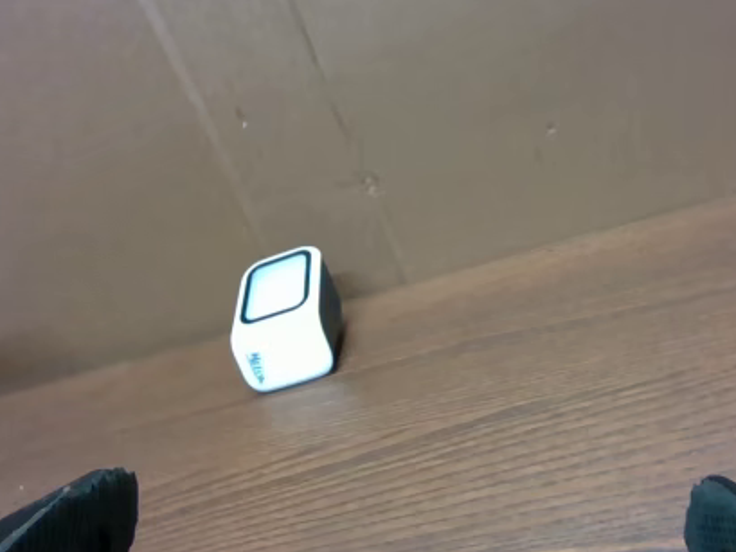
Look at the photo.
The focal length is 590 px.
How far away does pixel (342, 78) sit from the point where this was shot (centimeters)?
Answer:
57
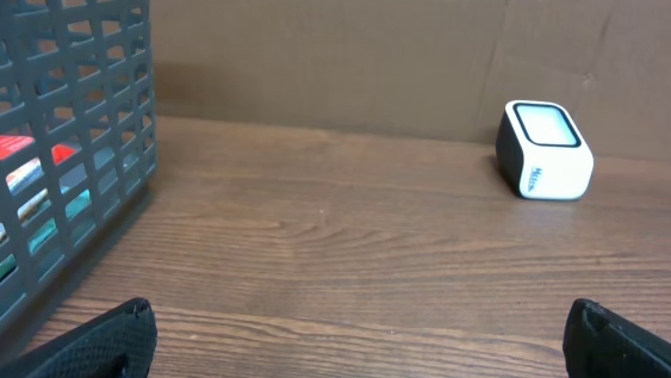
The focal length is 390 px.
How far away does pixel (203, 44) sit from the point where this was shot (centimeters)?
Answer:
60
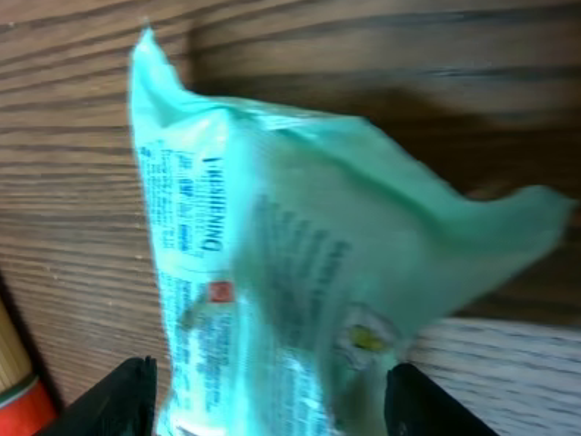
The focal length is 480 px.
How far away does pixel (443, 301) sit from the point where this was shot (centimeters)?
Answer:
7
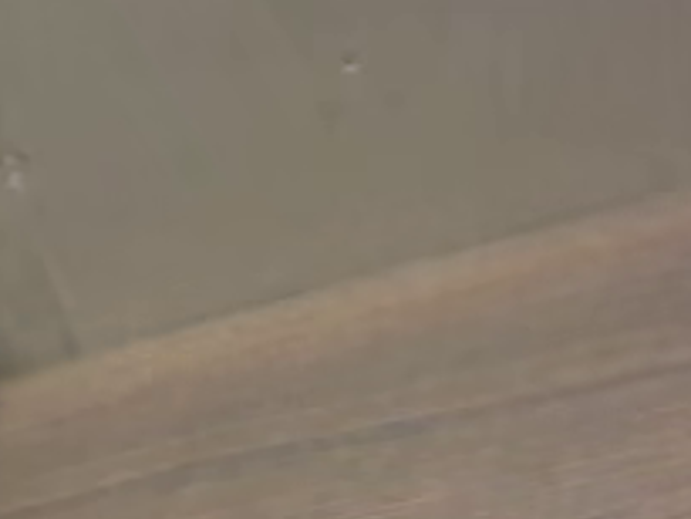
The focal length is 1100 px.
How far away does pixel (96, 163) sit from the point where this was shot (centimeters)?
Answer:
60
